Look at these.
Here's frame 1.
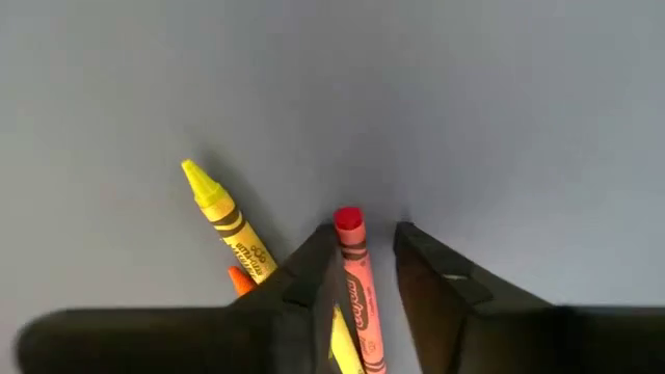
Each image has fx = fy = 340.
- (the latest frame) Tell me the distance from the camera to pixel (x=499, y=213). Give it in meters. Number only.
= 0.096
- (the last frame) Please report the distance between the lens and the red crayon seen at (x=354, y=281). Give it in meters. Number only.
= 0.099
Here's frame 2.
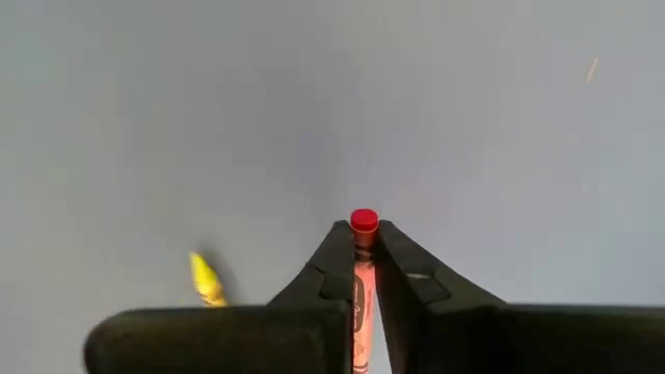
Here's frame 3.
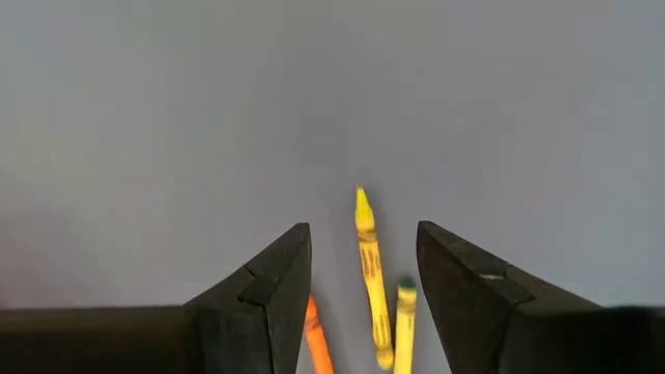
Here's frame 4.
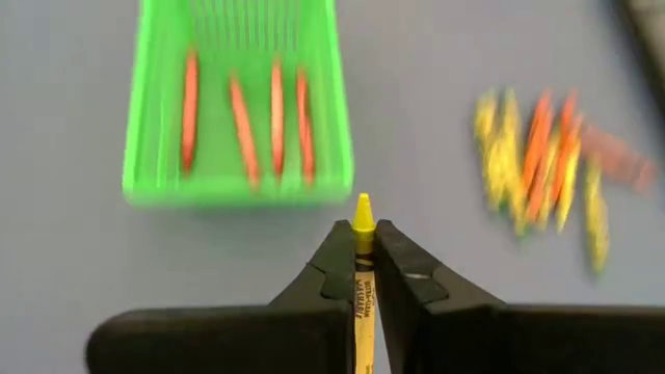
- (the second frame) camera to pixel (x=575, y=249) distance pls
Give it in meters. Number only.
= 0.166
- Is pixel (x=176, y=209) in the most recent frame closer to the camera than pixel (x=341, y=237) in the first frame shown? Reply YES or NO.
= NO
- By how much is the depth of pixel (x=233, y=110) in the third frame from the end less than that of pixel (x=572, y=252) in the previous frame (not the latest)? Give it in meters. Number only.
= 0.030
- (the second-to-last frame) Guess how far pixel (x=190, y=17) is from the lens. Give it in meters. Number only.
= 0.135
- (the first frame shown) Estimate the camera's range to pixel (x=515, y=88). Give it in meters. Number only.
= 0.079
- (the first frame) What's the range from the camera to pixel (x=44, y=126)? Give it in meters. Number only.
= 0.079
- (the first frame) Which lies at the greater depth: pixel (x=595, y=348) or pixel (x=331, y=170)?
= pixel (x=331, y=170)
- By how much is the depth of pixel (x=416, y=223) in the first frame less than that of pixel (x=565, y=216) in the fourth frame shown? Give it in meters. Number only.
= 0.156
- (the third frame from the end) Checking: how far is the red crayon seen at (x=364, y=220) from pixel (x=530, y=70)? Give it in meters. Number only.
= 0.092
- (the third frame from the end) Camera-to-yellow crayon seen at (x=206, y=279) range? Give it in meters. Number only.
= 0.136
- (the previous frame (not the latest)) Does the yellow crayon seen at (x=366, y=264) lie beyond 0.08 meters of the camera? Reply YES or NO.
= YES
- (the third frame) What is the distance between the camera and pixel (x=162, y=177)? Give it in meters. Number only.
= 0.150
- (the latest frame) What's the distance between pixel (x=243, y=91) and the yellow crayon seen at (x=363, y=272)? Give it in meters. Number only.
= 0.189
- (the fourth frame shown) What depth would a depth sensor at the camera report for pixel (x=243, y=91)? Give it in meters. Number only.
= 0.244
